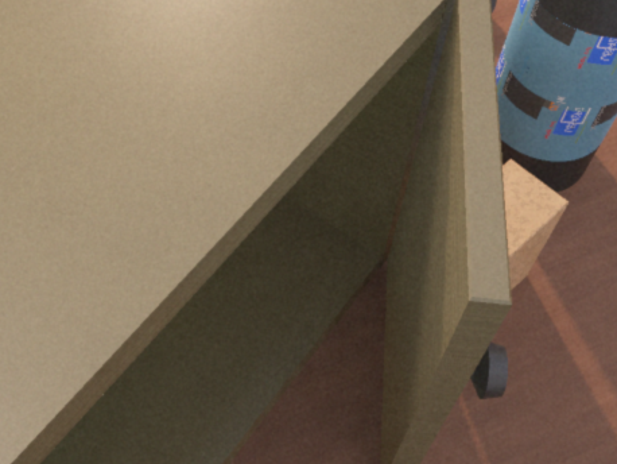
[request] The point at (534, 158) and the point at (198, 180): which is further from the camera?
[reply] point at (534, 158)
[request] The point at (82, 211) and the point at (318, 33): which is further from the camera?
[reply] point at (318, 33)
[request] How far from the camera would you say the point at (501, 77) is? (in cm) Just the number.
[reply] 52.3
